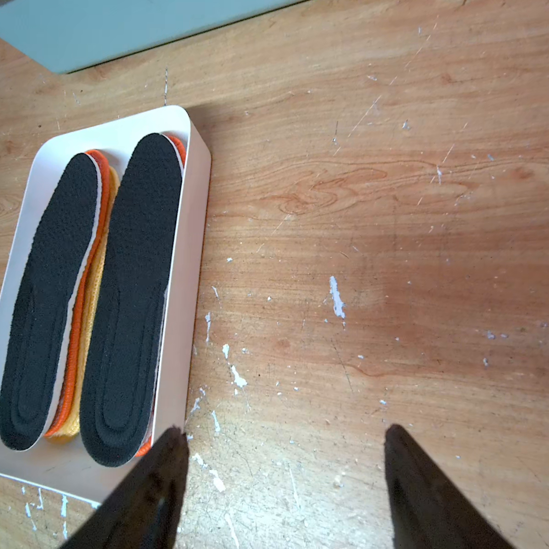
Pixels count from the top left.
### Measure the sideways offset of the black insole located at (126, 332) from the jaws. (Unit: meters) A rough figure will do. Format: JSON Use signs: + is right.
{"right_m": -0.12}

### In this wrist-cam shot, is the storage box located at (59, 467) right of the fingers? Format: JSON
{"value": false}

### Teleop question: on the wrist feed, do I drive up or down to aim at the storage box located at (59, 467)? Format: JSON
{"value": "down"}

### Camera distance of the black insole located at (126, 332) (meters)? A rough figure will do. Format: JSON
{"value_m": 0.23}

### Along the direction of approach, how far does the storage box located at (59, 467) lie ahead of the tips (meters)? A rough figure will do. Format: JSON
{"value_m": 0.08}

